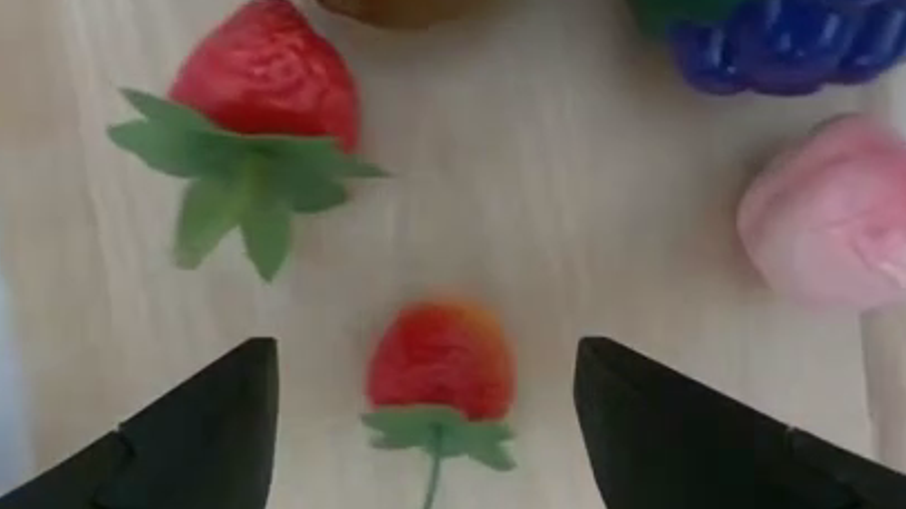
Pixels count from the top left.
Would the fingers be to the left of the strawberry at (262, 94) in this picture? (Y/N)
N
Up or down: where is the small red cherry at (442, 360) in the image relative to the strawberry at (262, 94)?
down
The small red cherry at (442, 360) stays where it is. Does the strawberry at (262, 94) need to be moved left or right to reach it?
right
